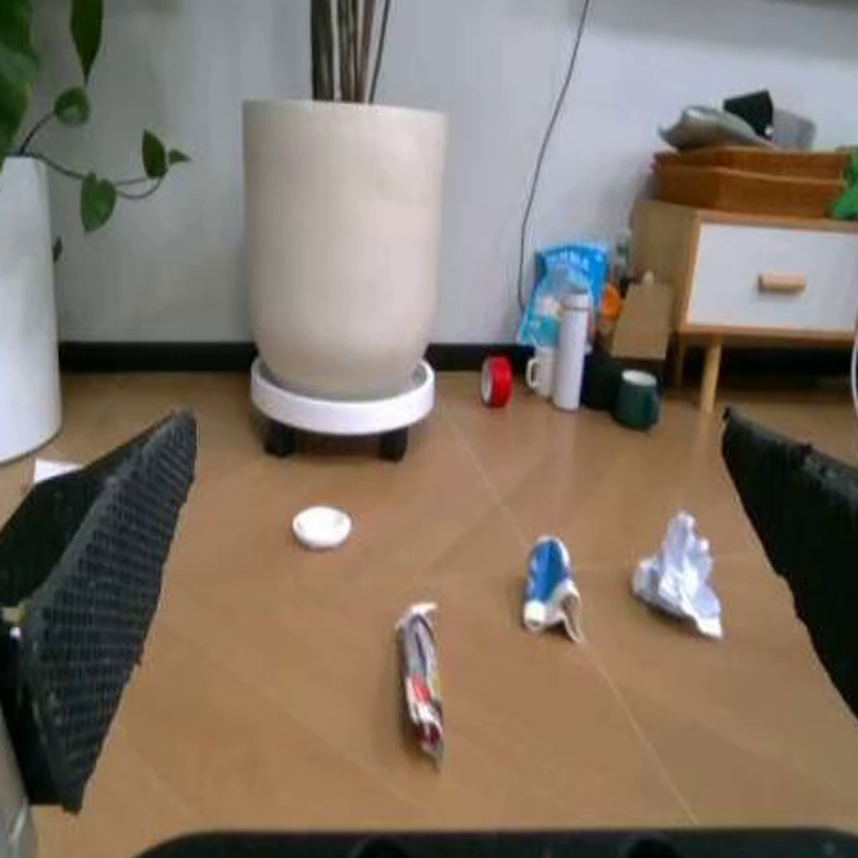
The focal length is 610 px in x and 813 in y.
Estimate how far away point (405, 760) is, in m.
0.65
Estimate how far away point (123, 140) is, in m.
1.48
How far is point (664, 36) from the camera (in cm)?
165.3
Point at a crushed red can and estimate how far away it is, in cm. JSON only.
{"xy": [418, 643], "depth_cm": 73.6}
